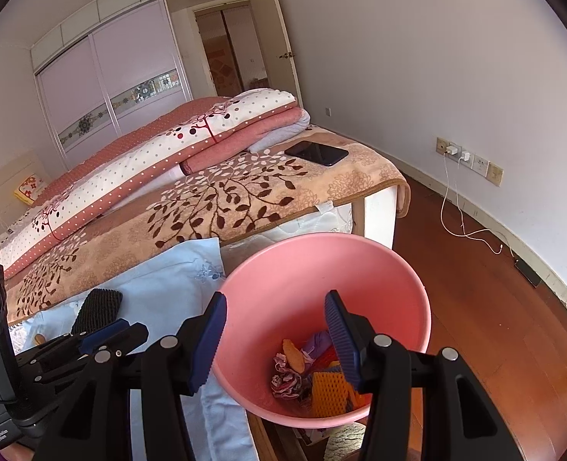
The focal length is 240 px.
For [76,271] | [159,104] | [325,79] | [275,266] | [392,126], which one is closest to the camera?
[275,266]

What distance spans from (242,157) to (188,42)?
106.11 inches

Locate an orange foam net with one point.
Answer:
(329, 393)

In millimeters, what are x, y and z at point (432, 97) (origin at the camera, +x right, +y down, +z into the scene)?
(783, -701, 914)

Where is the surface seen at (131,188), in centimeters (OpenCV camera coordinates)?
(-41.5, -11.7, 54.6)

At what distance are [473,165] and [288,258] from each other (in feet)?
3.657

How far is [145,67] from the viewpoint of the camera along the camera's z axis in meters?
1.714

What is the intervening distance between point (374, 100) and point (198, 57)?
7.441 feet

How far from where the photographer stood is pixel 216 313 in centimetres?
10.1

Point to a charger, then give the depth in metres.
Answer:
(452,151), 0.911 metres

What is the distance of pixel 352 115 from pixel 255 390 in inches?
76.33

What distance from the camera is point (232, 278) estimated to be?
0.880ft

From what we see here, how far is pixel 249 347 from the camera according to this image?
284 millimetres

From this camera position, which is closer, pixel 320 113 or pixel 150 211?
pixel 150 211

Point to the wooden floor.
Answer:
[491, 322]

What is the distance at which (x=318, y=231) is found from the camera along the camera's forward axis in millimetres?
505

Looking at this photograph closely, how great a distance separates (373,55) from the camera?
3.732ft

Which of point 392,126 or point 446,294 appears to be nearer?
point 446,294

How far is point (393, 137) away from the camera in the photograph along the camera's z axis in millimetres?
1378

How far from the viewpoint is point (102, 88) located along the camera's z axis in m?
1.632
